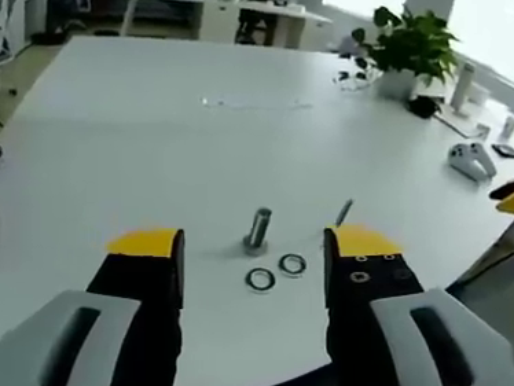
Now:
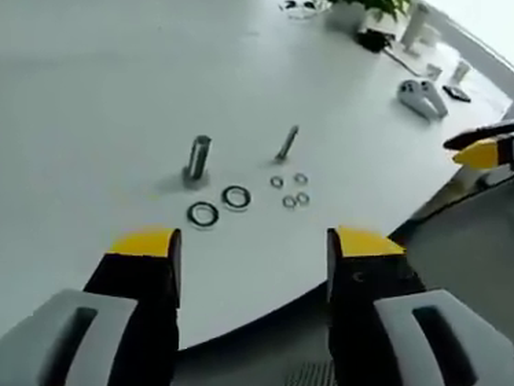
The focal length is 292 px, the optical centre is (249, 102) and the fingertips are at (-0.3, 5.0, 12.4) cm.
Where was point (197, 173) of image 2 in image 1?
[257, 242]
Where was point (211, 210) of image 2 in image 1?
[269, 275]
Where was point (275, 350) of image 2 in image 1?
out of view
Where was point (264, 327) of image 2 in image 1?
out of view
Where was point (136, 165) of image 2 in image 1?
[199, 231]
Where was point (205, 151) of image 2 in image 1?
[266, 222]
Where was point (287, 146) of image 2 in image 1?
[342, 217]
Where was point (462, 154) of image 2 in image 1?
[504, 203]
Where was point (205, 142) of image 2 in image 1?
[266, 214]
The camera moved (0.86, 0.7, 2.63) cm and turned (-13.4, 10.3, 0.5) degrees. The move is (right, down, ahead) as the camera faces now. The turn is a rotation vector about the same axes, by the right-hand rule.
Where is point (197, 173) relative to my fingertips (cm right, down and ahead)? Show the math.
Same point in image 1: (257, 242)
Lens distortion: too large to triangulate
Depth by eye ≈ 32.1 cm
Right of the camera ≈ -5.9 cm
Down from the camera ≈ 8.1 cm
Offset = (right, down, depth) - fingertips = (-5.9, 8.1, 32.1) - (-0.3, 5.0, 12.4) = (-5.6, 3.1, 19.7) cm
Between the fingers? no
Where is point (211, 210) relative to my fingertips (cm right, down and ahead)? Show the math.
Same point in image 1: (269, 275)
Lens distortion: too large to triangulate
Depth by eye ≈ 31.1 cm
Right of the camera ≈ -4.2 cm
Down from the camera ≈ 12.1 cm
Offset = (right, down, depth) - fingertips = (-4.2, 12.1, 31.1) - (-0.3, 5.0, 12.4) = (-3.9, 7.1, 18.7) cm
Between the fingers? no
